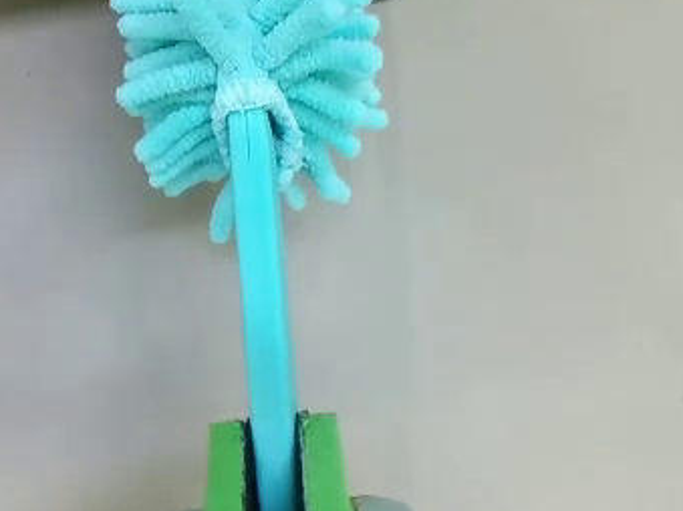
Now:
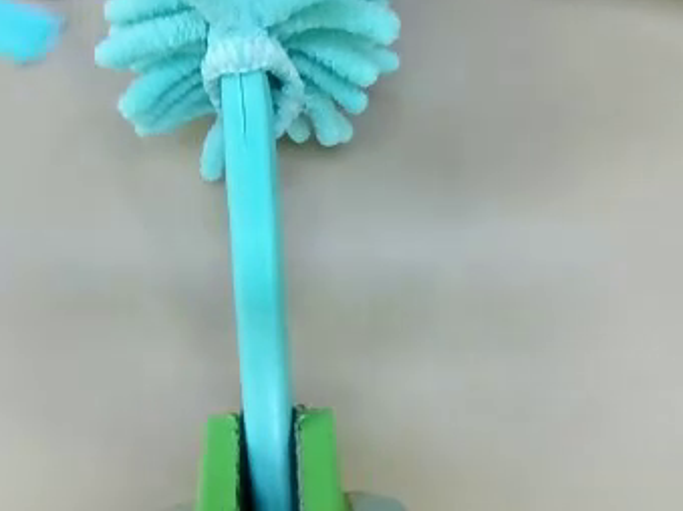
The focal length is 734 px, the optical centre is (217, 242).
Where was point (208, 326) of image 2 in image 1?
out of view
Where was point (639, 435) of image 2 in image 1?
out of view
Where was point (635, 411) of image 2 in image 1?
out of view
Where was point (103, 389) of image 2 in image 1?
out of view
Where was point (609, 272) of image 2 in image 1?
out of view
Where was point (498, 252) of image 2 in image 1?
out of view
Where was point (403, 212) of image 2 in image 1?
out of view
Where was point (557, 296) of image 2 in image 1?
out of view
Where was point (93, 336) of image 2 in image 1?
out of view
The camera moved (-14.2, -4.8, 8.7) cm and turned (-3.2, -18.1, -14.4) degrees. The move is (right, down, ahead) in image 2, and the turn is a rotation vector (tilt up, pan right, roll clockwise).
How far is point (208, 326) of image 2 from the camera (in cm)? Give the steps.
In image 1: out of view, so can't triangulate
Depth by eye ≈ 22.4 cm
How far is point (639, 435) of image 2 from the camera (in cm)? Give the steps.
In image 1: out of view, so can't triangulate
Depth by eye ≈ 19.8 cm
